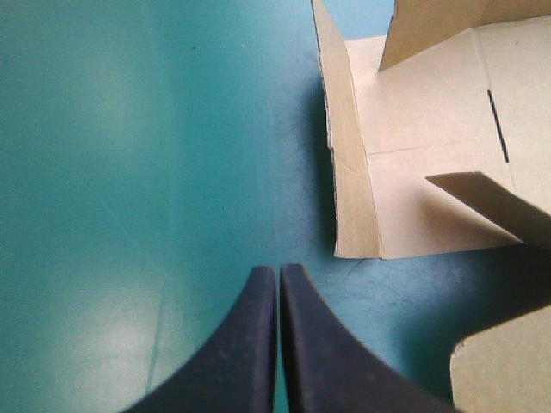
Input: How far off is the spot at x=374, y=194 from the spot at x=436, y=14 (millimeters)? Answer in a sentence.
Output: The actual distance between the spot at x=436, y=14 and the spot at x=374, y=194 is close to 128 millimeters.
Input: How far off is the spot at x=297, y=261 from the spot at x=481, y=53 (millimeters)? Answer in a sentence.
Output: The actual distance between the spot at x=481, y=53 and the spot at x=297, y=261 is close to 211 millimeters.
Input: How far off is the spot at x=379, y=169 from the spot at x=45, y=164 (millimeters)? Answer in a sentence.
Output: The actual distance between the spot at x=45, y=164 and the spot at x=379, y=169 is close to 261 millimeters.
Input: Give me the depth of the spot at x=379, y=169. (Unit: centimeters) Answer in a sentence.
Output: Seen from the camera, the spot at x=379, y=169 lies at a depth of 31.6 centimeters.
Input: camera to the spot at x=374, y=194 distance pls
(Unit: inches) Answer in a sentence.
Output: From the lens, the spot at x=374, y=194 is about 12.3 inches away.
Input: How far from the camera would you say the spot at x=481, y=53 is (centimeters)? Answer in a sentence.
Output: The spot at x=481, y=53 has a depth from the camera of 32.7 centimeters.
